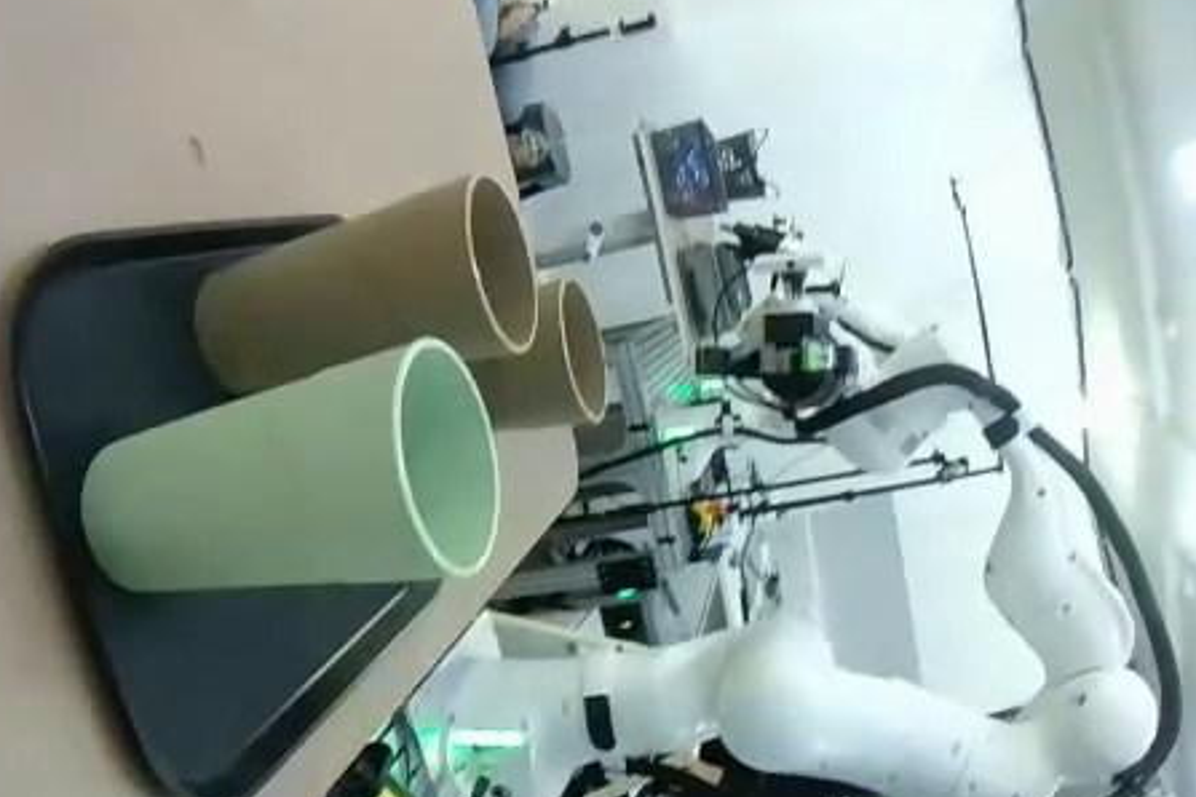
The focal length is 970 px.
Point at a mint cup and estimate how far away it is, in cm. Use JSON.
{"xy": [351, 472], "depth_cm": 31.6}
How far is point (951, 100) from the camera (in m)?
3.172
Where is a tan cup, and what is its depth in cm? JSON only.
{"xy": [434, 263], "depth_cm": 40.6}
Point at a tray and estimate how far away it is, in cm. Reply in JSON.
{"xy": [215, 677], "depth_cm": 42.8}
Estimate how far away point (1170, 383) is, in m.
3.290
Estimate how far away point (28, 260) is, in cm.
34.6
